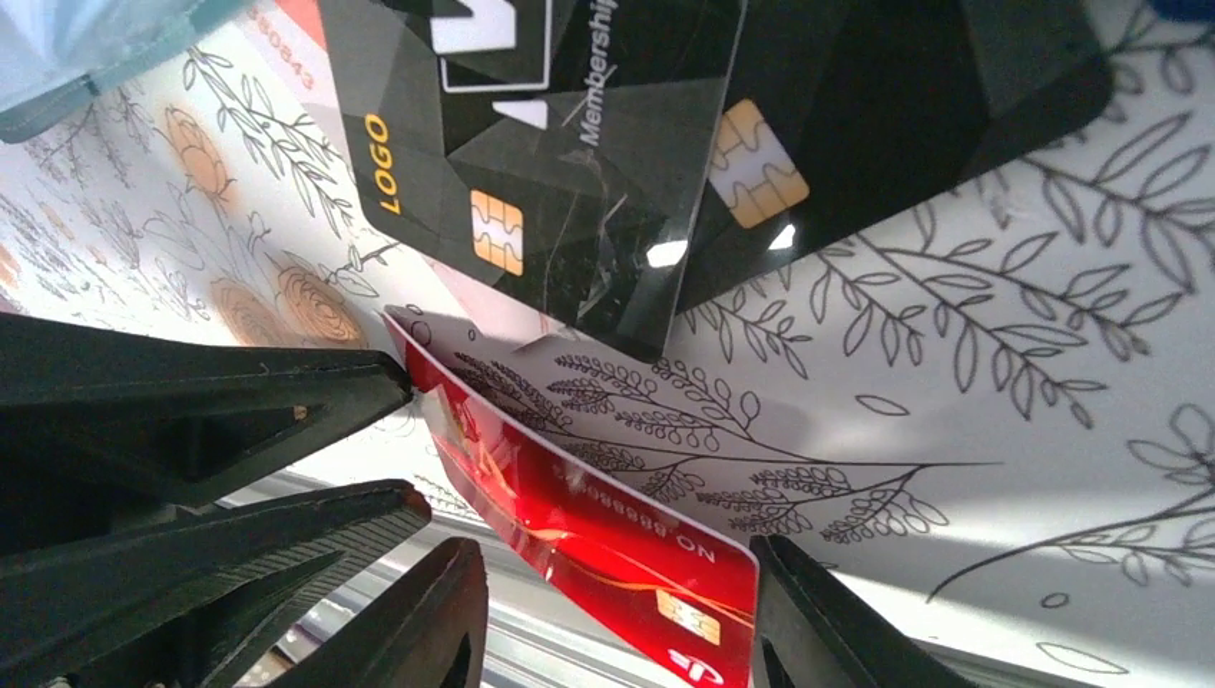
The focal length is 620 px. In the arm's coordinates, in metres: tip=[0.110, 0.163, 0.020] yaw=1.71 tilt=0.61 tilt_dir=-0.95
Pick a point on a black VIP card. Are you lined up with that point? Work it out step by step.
Black VIP card: at (533, 106)
Spot straight below the gripper: (659, 514)
Gap right in the picture ≈ -0.017 m
Gap up in the picture ≈ 0.064 m
Picture right, in the arm's axes = (cos(yaw), sin(yaw)) = (cos(1.71), sin(1.71)) = (-0.139, 0.990)
Picture up, in the arm's axes = (-sin(yaw), cos(yaw)) = (-0.990, -0.139)
Move = gap right × picture right + gap up × picture up = -0.017 × (-0.139, 0.990) + 0.064 × (-0.990, -0.139) = (-0.061, -0.026) m
New position = tip + move = (0.110, 0.163) + (-0.061, -0.026) = (0.049, 0.137) m
Distance to move = √((-0.061)² + (-0.026)²) = 0.066 m
Lined up (within 0.02 m)? 0.066 ≥ 0.02, so no
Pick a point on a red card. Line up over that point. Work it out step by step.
Red card: at (664, 579)
Spot straight below the gripper: (659, 514)
Gap right in the picture ≈ 0.003 m
Gap up in the picture ≈ -0.013 m
Picture right, in the arm's axes = (cos(yaw), sin(yaw)) = (cos(1.71), sin(1.71)) = (-0.139, 0.990)
Picture up, in the arm's axes = (-sin(yaw), cos(yaw)) = (-0.990, -0.139)
Move = gap right × picture right + gap up × picture up = 0.003 × (-0.139, 0.990) + (-0.013) × (-0.990, -0.139) = (0.012, 0.005) m
New position = tip + move = (0.110, 0.163) + (0.012, 0.005) = (0.122, 0.168) m
Distance to move = √(0.012² + 0.005²) = 0.013 m
Lined up before moving (within 0.02 m)? 0.013 < 0.02, so yes
